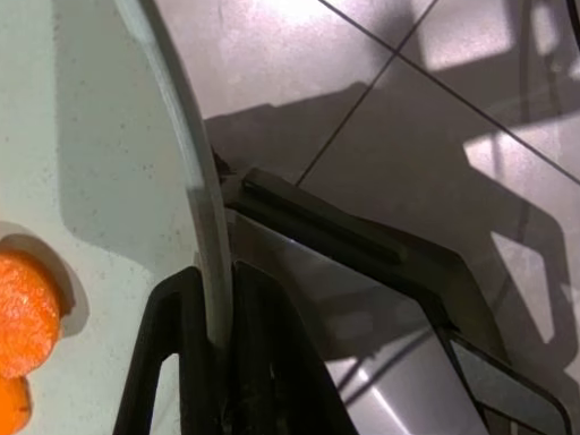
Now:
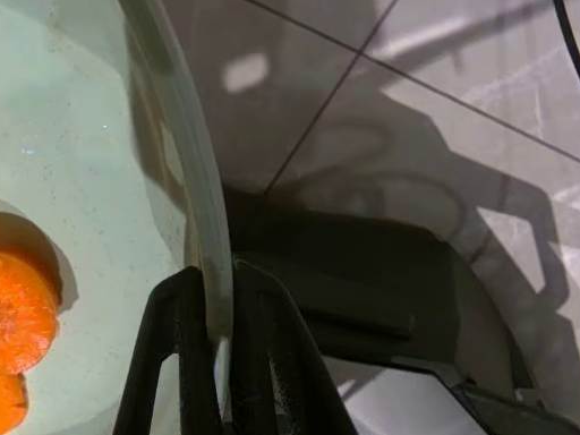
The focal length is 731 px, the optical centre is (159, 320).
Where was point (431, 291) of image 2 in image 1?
[433, 269]
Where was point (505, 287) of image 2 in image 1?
[514, 330]
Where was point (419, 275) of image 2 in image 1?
[425, 262]
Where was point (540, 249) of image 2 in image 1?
[552, 291]
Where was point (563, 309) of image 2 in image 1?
[571, 368]
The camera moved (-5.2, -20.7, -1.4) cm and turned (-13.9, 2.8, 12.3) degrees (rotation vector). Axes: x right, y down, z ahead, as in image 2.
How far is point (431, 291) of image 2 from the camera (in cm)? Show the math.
Same point in image 1: (433, 269)
Lens distortion: small
Without the rotation = (433, 269) rotated by (13.9, -2.8, -12.3) degrees = (370, 31)
Disparity in y = 31 - 291 = -260 px
Pixels from centre = 31 - 320 = -289 px
Depth = (focal length * move down - pixels from centre * move ahead) / disparity = (731 * (-20.7) - (-289) * (-1.4)) / (-260) = (-15131.7 - 404.6) / (-260) = -15536.3 / (-260) = 59.8 cm
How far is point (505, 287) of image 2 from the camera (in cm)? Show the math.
Same point in image 1: (514, 330)
Lens distortion: small
Without the rotation = (514, 330) rotated by (13.9, -2.8, -12.3) degrees = (458, 78)
Disparity in y = 78 - 287 = -209 px
Pixels from centre = 78 - 320 = -242 px
Depth = (focal length * move down - pixels from centre * move ahead) / disparity = (731 * (-20.7) - (-242) * (-1.4)) / (-209) = (-15131.7 - 338.8) / (-209) = -15470.5 / (-209) = 74.0 cm
